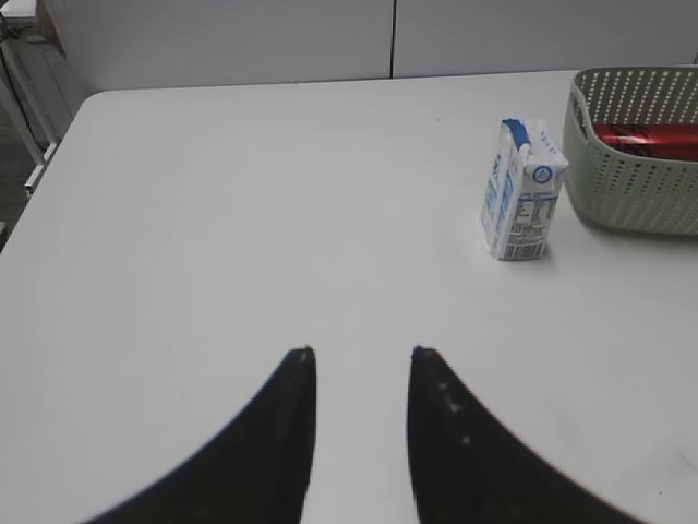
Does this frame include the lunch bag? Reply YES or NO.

NO.

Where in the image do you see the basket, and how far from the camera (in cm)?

(x=634, y=186), 44 cm

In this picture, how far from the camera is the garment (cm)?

Not in this picture.

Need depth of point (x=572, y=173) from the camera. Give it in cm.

50

